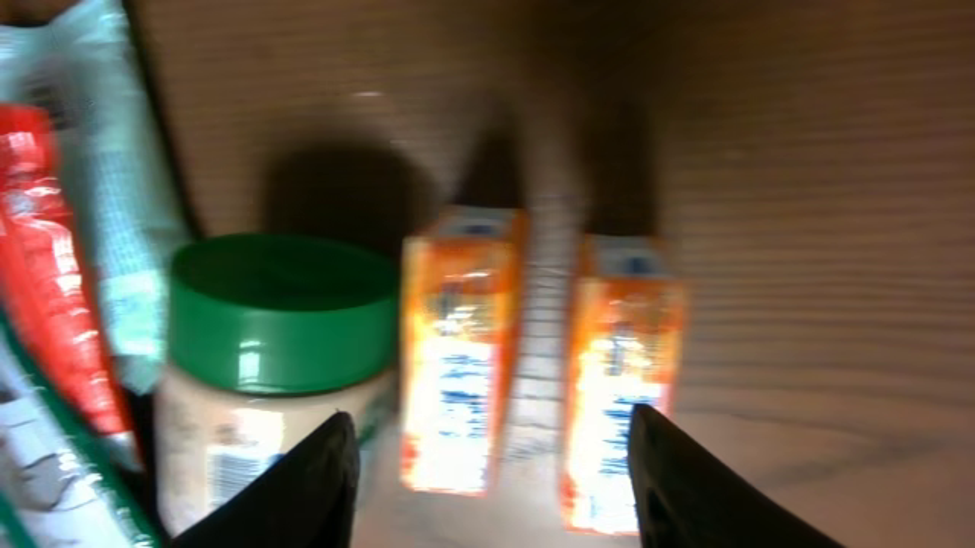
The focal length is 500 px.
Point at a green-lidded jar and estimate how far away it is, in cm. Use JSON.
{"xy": [282, 299], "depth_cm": 12.3}
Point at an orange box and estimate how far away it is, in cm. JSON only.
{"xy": [628, 296], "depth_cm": 11.7}
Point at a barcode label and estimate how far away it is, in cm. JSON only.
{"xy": [238, 466], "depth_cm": 12.7}
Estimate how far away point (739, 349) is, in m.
0.169
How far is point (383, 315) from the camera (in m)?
0.135
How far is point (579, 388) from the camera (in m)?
0.125
